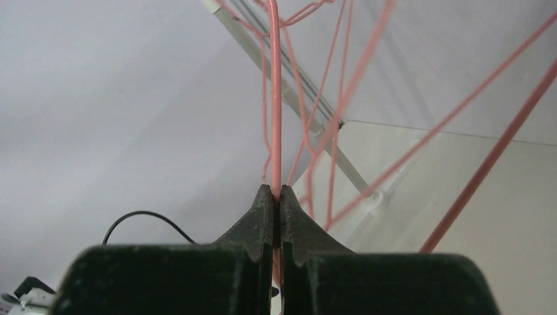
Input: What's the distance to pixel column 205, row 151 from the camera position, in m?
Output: Pixel column 205, row 151 lies at roughly 0.867 m from the camera.
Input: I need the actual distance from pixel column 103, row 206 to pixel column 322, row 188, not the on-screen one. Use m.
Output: The direct distance between pixel column 103, row 206 and pixel column 322, row 188 works out to 0.616 m.
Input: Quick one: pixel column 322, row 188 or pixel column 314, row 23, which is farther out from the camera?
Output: In this photo, of pixel column 314, row 23 and pixel column 322, row 188, the more distant one is pixel column 322, row 188.
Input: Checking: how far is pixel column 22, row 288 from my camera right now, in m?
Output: The distance between the camera and pixel column 22, row 288 comes out to 0.498 m.
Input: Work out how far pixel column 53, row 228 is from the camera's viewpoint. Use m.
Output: From the viewpoint of this photo, pixel column 53, row 228 is 0.742 m away.
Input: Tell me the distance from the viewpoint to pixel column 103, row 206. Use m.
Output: The z-distance from the camera to pixel column 103, row 206 is 0.781 m.
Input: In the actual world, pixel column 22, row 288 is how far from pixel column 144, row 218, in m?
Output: Between pixel column 22, row 288 and pixel column 144, row 218, the distance is 0.343 m.
